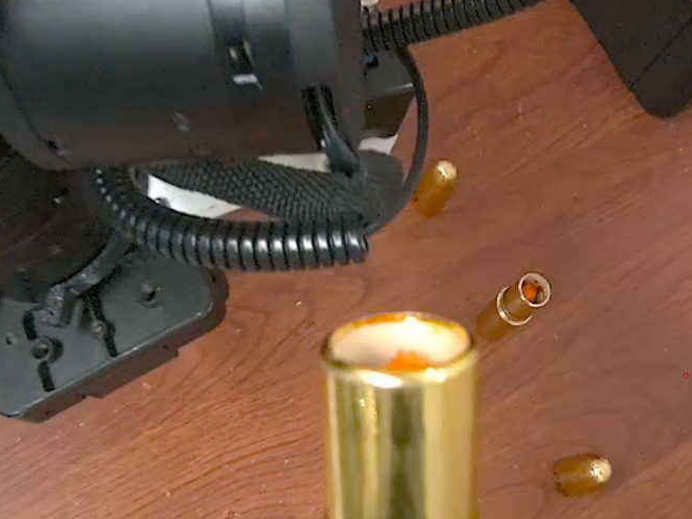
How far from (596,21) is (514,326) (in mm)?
215

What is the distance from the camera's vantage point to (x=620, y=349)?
39.3 cm

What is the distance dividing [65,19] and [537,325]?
0.321 m

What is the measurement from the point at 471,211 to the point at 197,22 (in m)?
0.308

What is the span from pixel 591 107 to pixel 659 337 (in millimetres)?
145

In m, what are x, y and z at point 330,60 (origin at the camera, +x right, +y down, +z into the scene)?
(-0.002, -0.029, 0.113)

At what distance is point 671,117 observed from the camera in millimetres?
453

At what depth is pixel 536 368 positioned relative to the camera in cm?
38.0

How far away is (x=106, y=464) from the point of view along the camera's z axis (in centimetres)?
33.4

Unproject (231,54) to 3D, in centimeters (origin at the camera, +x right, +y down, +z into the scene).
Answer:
(-1.7, -3.0, 11.3)

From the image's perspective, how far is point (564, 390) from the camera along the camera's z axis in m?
0.379

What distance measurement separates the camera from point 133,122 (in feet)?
0.398

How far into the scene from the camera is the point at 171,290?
21.4 cm

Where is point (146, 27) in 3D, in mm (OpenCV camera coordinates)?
(-30, -33, 113)

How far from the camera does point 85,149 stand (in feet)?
0.417

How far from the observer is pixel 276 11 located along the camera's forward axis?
0.111 meters
